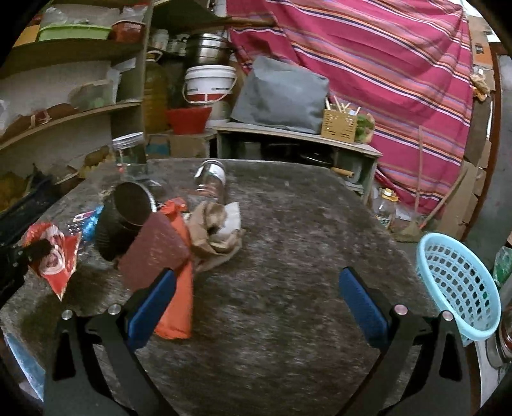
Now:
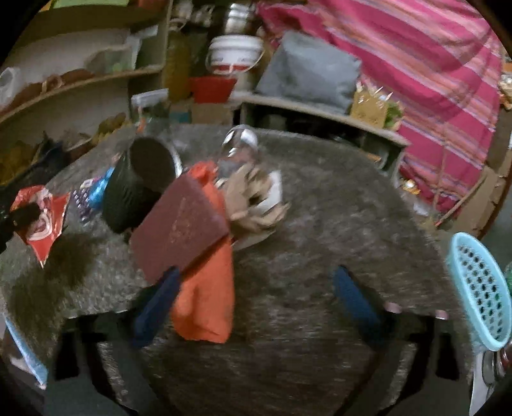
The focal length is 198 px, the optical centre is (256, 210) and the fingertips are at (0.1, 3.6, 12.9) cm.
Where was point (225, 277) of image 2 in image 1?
[186, 288]
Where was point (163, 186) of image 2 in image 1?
[142, 221]
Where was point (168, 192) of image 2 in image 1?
[145, 227]
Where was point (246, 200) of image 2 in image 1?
[205, 230]
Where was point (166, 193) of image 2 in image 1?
[144, 227]
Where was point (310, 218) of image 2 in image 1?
[270, 238]
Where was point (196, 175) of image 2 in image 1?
[166, 212]
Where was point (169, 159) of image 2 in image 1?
[146, 198]
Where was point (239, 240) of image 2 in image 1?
[206, 262]
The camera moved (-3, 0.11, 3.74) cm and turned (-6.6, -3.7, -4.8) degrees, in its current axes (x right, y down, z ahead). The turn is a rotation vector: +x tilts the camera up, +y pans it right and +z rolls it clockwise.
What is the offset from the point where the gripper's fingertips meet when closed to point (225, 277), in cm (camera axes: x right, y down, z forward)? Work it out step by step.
Same point in image 1: (186, 288)
Lens distortion: too large to triangulate
Depth by eye ≈ 10.5 cm
Right of the camera ≈ -1.8 cm
Down from the camera ≈ 3.7 cm
From the fingertips = (right, down, depth) - fingertips = (-1.8, 3.7, 10.5) - (0.1, 3.6, 12.9) = (-1.9, 0.1, -2.4) cm
If I closed now, would that point be between the fingertips? yes
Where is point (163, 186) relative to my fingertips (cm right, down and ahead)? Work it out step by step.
Same point in image 1: (142, 221)
Lens distortion: too large to triangulate
Depth by eye ≈ 14.9 cm
Right of the camera ≈ -7.7 cm
Down from the camera ≈ -2.0 cm
From the fingertips = (right, down, depth) - fingertips = (-7.7, -2.0, 14.9) - (0.1, 3.6, 12.9) = (-7.8, -5.6, 2.0) cm
If I closed now, would that point be between the fingertips? no
